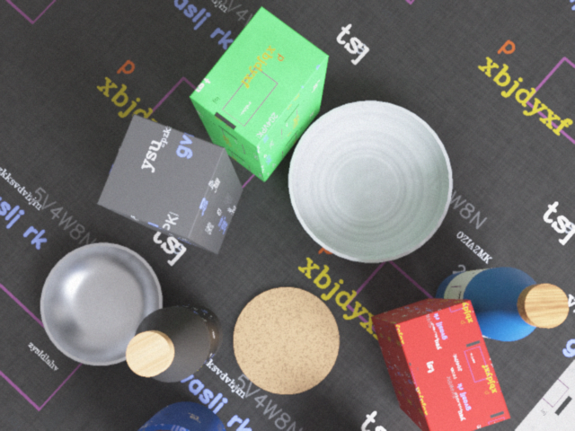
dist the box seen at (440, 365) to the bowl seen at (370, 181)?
approx. 0.236 m

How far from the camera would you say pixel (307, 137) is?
approx. 0.699 m

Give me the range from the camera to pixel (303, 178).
approx. 0.715 m

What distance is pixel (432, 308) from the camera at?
approx. 0.588 m

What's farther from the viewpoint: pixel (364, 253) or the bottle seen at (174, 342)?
pixel (364, 253)

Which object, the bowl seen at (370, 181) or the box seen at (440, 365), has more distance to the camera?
the bowl

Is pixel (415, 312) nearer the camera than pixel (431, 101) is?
yes

